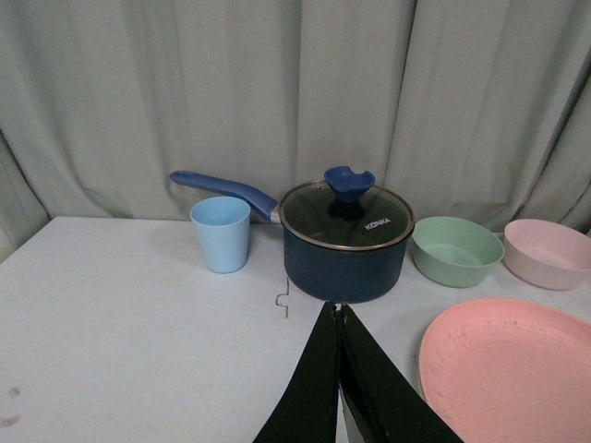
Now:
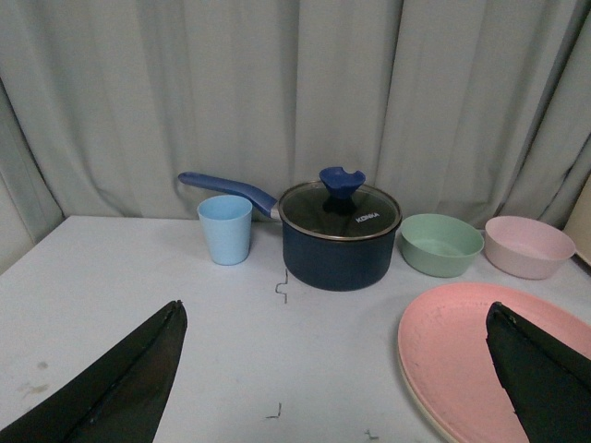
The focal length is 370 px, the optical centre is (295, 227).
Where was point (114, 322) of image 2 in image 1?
[98, 339]
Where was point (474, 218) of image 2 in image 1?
[491, 220]
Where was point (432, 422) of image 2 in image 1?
out of view
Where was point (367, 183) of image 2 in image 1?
[376, 184]
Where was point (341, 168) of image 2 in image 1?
[348, 168]
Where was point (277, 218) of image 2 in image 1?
[277, 222]
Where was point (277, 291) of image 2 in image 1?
[277, 303]
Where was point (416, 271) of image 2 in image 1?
[428, 281]
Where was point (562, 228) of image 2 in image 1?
[586, 232]
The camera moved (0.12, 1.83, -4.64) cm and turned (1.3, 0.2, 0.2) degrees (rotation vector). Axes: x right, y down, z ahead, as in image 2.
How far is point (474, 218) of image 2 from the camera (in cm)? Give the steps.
Match in image 1: (491, 220)
Lens distortion: small
Without the rotation = (491, 220) rotated by (-1.3, -0.2, -0.2) degrees = (489, 228)
Disparity in x = 489 - 474 = 15 px
Pixels from centre = 489 - 295 = 194 px
Depth = (focal length * move right - pixels from centre * move ahead) / disparity = (370 * 0.12 - 194 * (-4.64)) / 15 = (44.4 - (-900.16)) / 15 = 944.56 / 15 = 63.0 cm
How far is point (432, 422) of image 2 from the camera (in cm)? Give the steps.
Match in image 1: out of view, so can't triangulate
Estimated depth ≈ 32.5 cm
